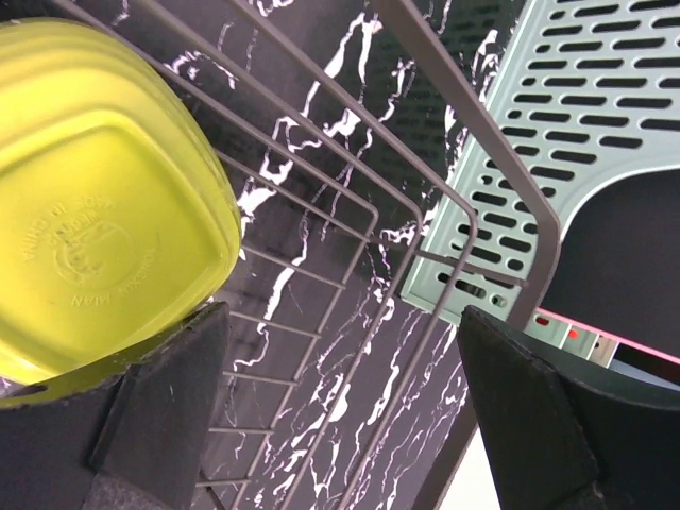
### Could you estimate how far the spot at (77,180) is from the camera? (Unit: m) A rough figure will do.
0.11 meters.

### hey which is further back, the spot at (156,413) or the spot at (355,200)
The spot at (355,200).

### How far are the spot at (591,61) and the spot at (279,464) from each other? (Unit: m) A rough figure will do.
0.33 meters.

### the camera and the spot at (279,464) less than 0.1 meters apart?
Nope.

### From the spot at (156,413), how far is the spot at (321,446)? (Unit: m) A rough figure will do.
0.23 meters.

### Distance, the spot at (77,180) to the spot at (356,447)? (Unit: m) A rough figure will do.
0.29 meters.

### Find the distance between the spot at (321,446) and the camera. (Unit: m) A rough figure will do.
0.30 meters.

